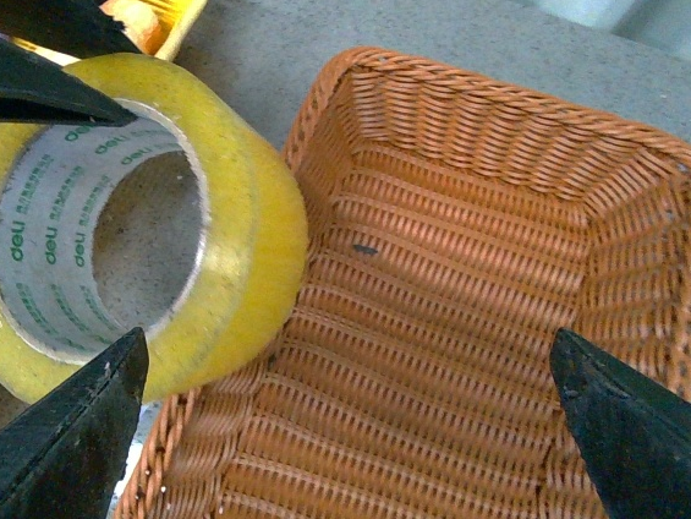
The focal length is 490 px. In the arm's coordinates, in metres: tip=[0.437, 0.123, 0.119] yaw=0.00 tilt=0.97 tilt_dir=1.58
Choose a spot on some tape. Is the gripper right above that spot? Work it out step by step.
Tape: pixel (237, 238)
Going straight down, the gripper lands at: (316, 418)
Gap right in the picture ≈ -0.025 m
Gap up in the picture ≈ 0.032 m
Picture right, in the arm's axes = (cos(yaw), sin(yaw)) = (cos(0.00), sin(0.00)) = (1.000, 0.000)
Picture up, in the arm's axes = (-sin(yaw), cos(yaw)) = (0.000, 1.000)
Move = gap right × picture right + gap up × picture up = -0.025 × (1.000, 0.000) + 0.032 × (0.000, 1.000) = (-0.025, 0.032) m
Goal = tip + move = (0.437, 0.123) + (-0.025, 0.032) = (0.412, 0.155) m
Distance to move = √((-0.025)² + 0.032²) = 0.041 m
Lined up (within 0.02 m)? 0.041 ≥ 0.02, so no
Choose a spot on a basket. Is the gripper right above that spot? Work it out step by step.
Basket: pixel (471, 299)
Going straight down, the gripper lands at: (316, 418)
Gap right in the picture ≈ 0.097 m
Gap up in the picture ≈ 0.070 m
Picture right, in the arm's axes = (cos(yaw), sin(yaw)) = (cos(0.00), sin(0.00)) = (1.000, 0.000)
Picture up, in the arm's axes = (-sin(yaw), cos(yaw)) = (0.000, 1.000)
Move = gap right × picture right + gap up × picture up = 0.097 × (1.000, 0.000) + 0.070 × (0.000, 1.000) = (0.097, 0.070) m
Goal = tip + move = (0.437, 0.123) + (0.097, 0.070) = (0.534, 0.193) m
Distance to move = √(0.097² + 0.070²) = 0.120 m
Lined up (within 0.02 m)? 0.120 ≥ 0.02, so no
